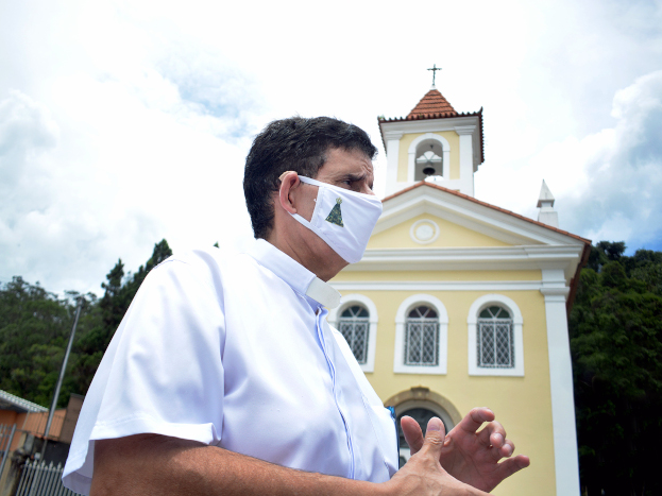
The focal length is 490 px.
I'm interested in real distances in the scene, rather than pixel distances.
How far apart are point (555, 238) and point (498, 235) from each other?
121cm

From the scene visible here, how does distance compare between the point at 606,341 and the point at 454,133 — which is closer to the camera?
the point at 454,133

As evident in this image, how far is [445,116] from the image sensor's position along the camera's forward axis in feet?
45.9

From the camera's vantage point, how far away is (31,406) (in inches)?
534

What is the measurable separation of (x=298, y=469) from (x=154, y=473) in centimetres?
26

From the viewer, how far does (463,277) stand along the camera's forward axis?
11.4 metres

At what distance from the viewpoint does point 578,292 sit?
904 inches

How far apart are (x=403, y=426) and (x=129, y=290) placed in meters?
26.3

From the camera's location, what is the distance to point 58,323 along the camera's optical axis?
42.1 meters

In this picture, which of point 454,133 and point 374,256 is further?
point 454,133

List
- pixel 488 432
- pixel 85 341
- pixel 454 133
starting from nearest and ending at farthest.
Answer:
pixel 488 432
pixel 454 133
pixel 85 341

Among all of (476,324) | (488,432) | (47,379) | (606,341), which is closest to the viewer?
(488,432)

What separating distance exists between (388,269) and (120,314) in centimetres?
1780

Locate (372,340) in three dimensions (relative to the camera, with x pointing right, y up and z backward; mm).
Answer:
(935, -2091, -11103)

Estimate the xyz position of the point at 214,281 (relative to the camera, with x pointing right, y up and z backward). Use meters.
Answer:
(-0.28, -0.08, -1.15)

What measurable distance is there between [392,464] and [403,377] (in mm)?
9494

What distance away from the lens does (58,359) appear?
3296cm

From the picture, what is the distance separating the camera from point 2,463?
9.73m

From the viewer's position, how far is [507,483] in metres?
9.35

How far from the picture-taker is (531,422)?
9.62 metres

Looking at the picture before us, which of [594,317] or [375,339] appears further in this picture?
[594,317]

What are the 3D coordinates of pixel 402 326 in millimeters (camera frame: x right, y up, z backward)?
(1608, -1778, -11123)

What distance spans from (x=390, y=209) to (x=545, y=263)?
3793mm
